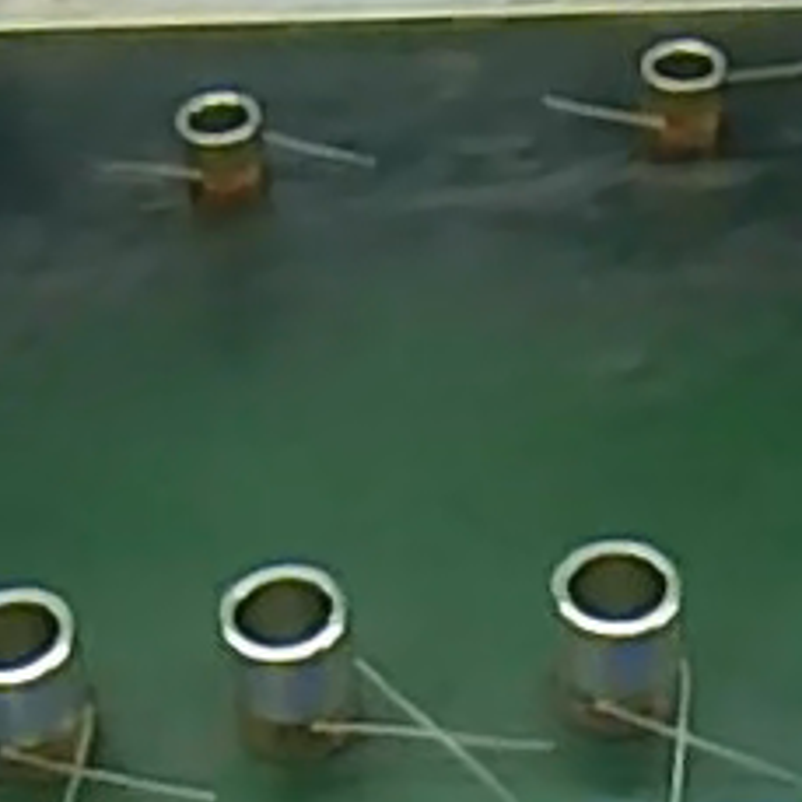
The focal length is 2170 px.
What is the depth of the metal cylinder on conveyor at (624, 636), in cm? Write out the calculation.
Edge pixels: (618, 537), (618, 733)
Physical span ~ 3.6 cm
Span in pixels = 733 - 537 = 196 px
Depth = focal length * physical span / span in pixels = 2170 * 3.6 / 196 = 39.9 cm
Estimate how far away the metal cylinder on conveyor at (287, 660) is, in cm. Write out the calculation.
Edge pixels: (288, 562), (288, 758)
Physical span ~ 3.6 cm
Span in pixels = 758 - 562 = 196 px
Depth = focal length * physical span / span in pixels = 2170 * 3.6 / 196 = 39.9 cm
